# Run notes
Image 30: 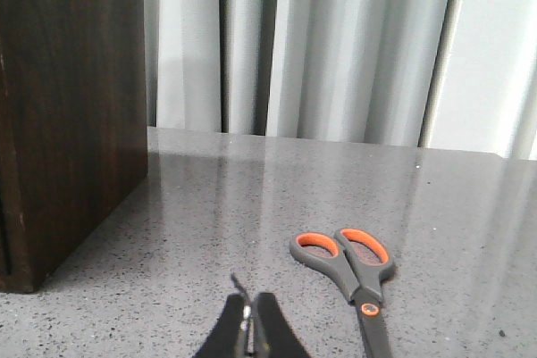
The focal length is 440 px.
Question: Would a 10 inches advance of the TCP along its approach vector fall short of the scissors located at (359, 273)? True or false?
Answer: False

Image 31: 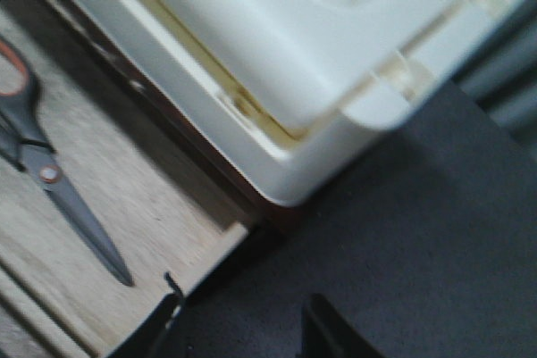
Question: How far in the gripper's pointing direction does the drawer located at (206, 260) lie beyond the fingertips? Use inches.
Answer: 4.1 inches

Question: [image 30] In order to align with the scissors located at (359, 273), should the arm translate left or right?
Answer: Right

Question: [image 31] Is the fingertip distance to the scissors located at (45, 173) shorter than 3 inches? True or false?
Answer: False

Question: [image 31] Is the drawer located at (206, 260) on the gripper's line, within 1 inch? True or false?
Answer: False

